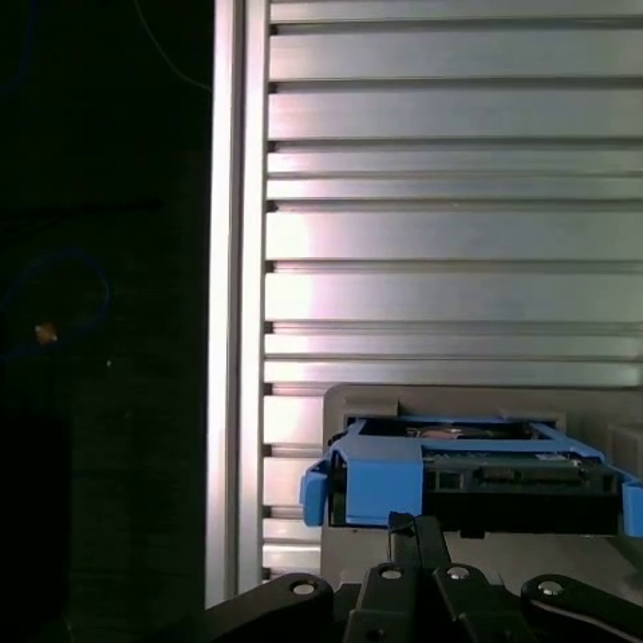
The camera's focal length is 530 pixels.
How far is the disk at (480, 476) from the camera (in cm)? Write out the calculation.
Real span ≈ 11.5 cm
Edge pixels: (305, 473), (639, 480)
Span in pixels = √((639 − 305)² + (480 − 473)²) = 334 px
Distance = focal length × real span / span in pixels = 530 × 11.5 / 334 = 18.2 cm
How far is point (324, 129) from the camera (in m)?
0.346
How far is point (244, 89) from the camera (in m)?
0.354
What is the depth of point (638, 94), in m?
0.337
